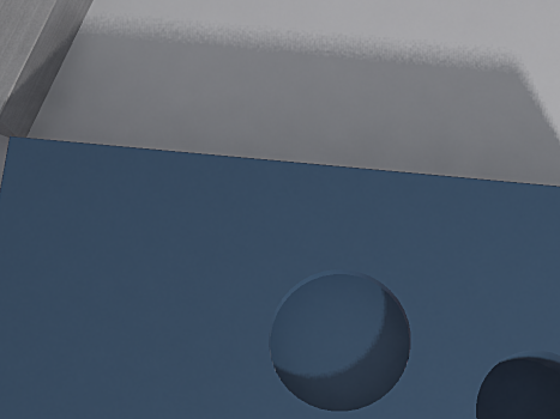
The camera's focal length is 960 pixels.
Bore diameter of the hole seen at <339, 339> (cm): 5
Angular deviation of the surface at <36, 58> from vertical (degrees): 0
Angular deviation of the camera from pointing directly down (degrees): 15
